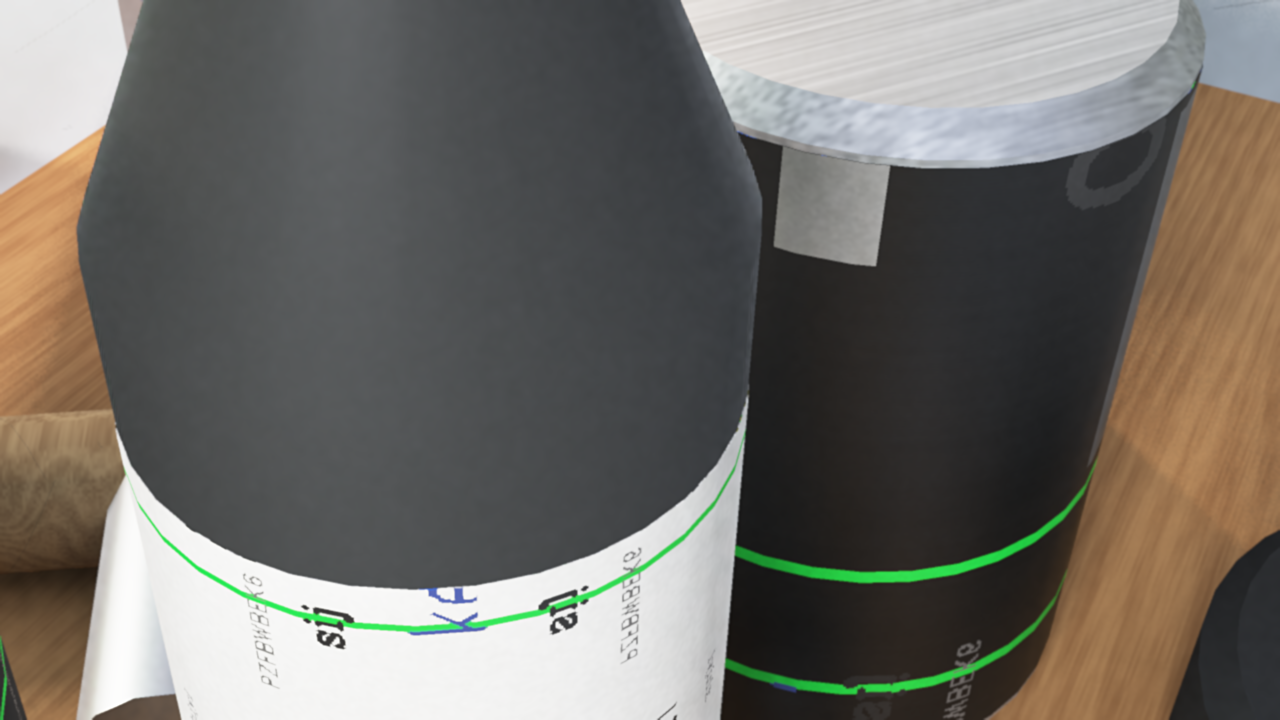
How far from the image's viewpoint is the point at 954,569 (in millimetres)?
220

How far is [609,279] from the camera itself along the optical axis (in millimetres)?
121

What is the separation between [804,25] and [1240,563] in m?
0.104

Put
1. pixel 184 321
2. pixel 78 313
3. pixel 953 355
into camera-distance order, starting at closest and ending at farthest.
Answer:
pixel 184 321
pixel 953 355
pixel 78 313

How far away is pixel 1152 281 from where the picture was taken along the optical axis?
1.123 ft

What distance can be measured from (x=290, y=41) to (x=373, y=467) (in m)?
0.031

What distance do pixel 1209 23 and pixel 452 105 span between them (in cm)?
36.1

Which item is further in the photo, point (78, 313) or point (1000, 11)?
point (78, 313)

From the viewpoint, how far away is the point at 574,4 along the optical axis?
0.116 m

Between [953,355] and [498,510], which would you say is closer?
[498,510]

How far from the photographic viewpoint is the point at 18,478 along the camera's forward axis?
0.839ft

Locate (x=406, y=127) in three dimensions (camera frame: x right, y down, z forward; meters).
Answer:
(-0.016, -0.016, 0.113)

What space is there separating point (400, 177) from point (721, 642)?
0.224 feet

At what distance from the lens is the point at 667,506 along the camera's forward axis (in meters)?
0.136

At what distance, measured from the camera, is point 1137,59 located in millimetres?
188

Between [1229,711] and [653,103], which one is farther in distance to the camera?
[1229,711]

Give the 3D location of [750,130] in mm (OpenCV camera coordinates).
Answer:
(12, -25, 182)

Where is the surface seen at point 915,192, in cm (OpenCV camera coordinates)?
(3.0, -1.8, 18.1)

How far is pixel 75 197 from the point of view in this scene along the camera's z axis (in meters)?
0.356

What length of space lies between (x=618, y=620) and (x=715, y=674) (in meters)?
0.028

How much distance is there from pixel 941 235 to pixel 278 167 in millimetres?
91

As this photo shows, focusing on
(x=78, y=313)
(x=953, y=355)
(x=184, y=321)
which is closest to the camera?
(x=184, y=321)

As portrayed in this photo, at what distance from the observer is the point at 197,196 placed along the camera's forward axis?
118 mm
